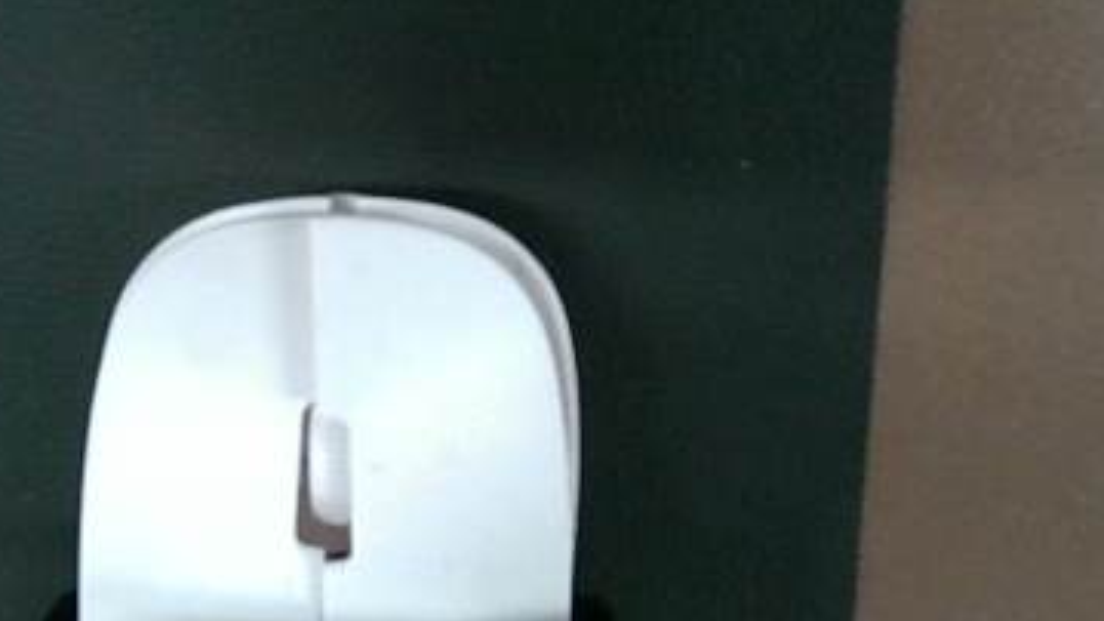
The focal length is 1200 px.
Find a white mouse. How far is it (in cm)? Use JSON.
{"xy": [324, 582], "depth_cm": 13.0}
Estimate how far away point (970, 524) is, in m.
0.160
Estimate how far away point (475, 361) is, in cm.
12.8
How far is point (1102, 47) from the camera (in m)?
0.145
